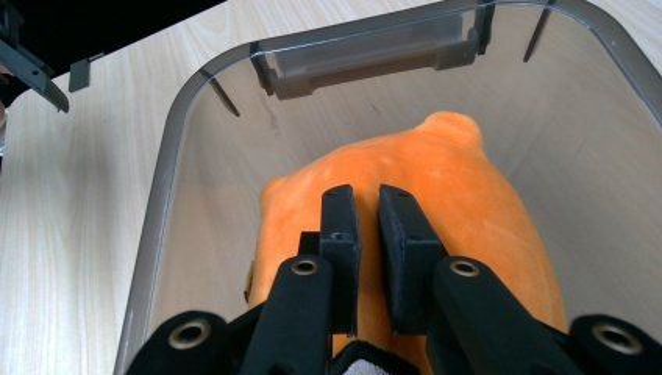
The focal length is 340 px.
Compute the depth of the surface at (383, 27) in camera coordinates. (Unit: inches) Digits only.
5.4

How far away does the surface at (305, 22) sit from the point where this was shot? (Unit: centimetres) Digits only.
34.1

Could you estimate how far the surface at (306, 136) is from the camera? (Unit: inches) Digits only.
10.9

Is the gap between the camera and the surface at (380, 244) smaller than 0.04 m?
no

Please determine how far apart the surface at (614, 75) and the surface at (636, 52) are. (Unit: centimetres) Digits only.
0.9

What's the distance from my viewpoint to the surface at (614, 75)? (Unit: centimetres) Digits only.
10.8

